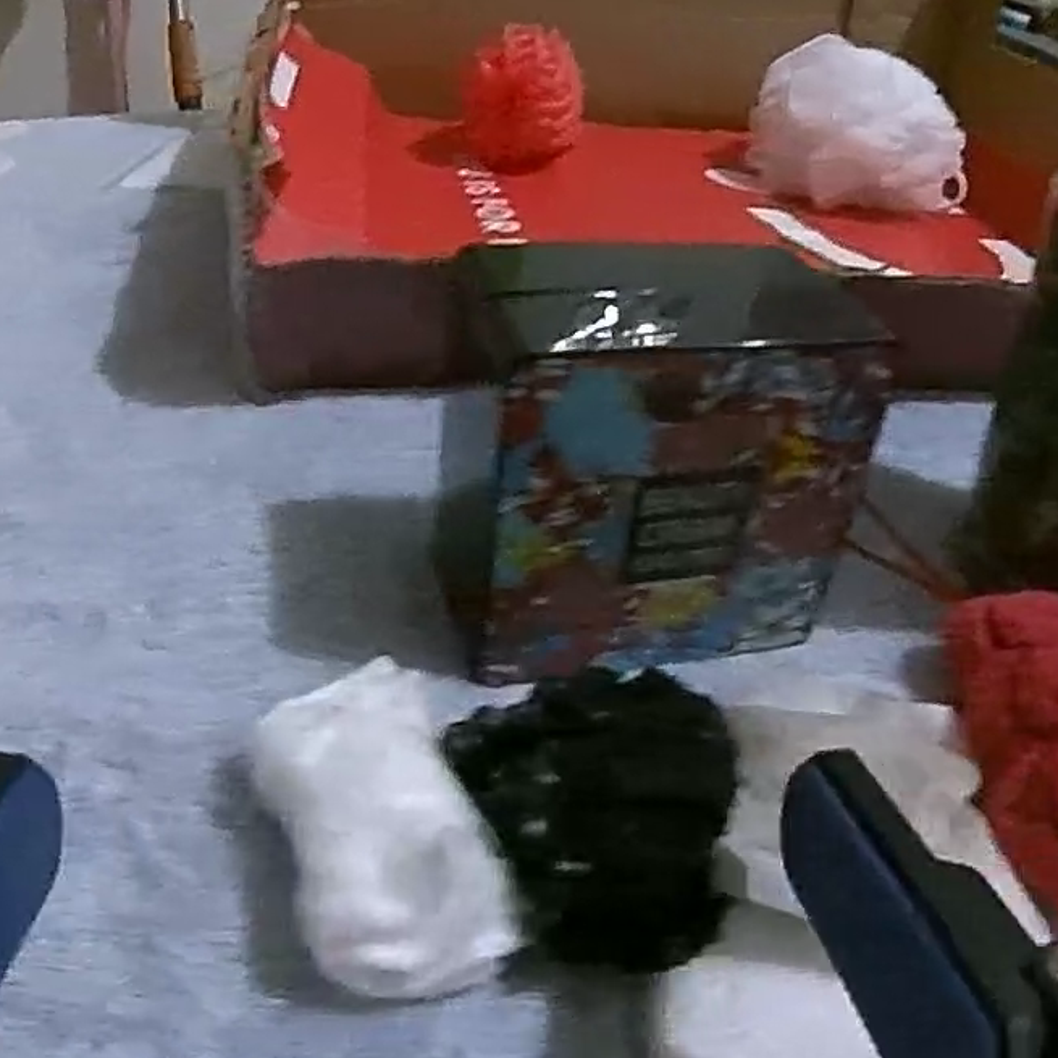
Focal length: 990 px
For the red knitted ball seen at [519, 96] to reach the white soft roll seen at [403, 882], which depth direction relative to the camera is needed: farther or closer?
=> Closer
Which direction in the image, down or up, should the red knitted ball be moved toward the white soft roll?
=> Down
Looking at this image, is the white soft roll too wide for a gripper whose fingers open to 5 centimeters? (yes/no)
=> No
